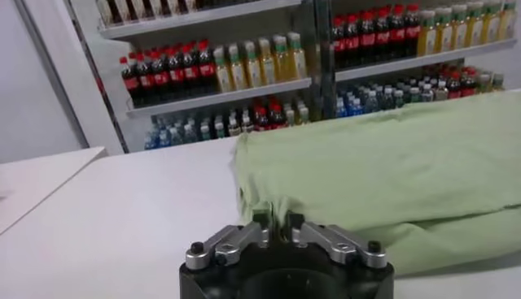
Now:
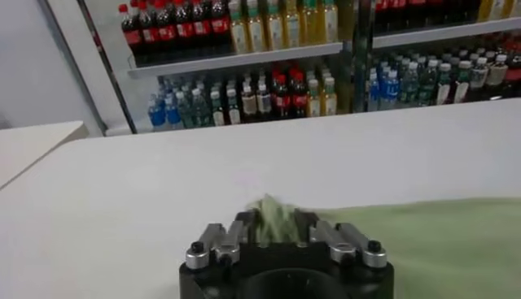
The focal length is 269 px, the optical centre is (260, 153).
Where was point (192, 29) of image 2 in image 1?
[183, 74]
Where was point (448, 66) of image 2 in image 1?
[401, 92]
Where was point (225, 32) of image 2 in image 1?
[211, 75]
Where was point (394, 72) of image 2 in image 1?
[357, 100]
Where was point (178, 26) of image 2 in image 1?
[171, 72]
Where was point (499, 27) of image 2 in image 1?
[437, 59]
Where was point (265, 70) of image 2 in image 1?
[248, 105]
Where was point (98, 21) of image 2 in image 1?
[101, 71]
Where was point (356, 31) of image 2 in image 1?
[321, 68]
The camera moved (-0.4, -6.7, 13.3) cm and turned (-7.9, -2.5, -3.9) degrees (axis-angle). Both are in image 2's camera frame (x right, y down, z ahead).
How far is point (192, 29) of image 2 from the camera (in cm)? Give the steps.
In image 1: (183, 74)
Lens distortion: small
With the camera's turn undone = (183, 74) rotated by (7.9, 2.5, 3.9) degrees = (199, 28)
Disparity in x = 199 - 192 = 7 px, too small to triangulate
Depth ≈ 106.5 cm
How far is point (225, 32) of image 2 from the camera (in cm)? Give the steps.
In image 1: (211, 75)
Lens distortion: small
With the camera's turn undone = (211, 75) rotated by (7.9, 2.5, 3.9) degrees = (228, 31)
Disparity in x = 228 - 225 = 3 px, too small to triangulate
Depth ≈ 107.4 cm
